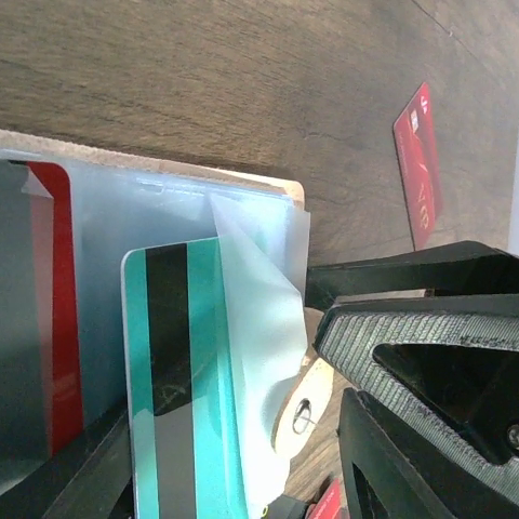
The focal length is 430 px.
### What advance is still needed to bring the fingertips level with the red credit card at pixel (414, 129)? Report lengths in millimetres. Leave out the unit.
166

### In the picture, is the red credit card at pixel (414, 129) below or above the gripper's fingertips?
above

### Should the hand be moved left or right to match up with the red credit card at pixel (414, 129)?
right

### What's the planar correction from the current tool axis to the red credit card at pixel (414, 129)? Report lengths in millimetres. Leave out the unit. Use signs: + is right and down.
91, -41

